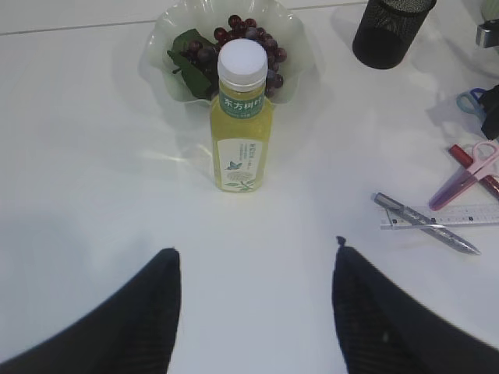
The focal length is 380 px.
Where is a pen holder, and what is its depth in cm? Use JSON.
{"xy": [391, 23], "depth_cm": 50.7}
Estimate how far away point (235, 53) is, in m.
0.305
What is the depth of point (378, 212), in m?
0.472
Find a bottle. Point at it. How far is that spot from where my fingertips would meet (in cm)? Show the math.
Where the fingertips would meet: at (257, 274), depth ≈ 12.0 cm
Bottle: at (242, 109), depth ≈ 33.4 cm
Ahead = object depth − fingertip depth = 33.4 − 12.0 = 21.4 cm
Right of the fingertips ≈ -0.9 cm
Down from the fingertips ≈ -8.8 cm
Total distance = √(ahead² + right² + down²) = √(21.4² + (-0.9)² + (-8.8)²) = 23.2 cm
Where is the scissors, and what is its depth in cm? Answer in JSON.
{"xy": [482, 167], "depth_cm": 48.6}
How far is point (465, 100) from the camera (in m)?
0.558
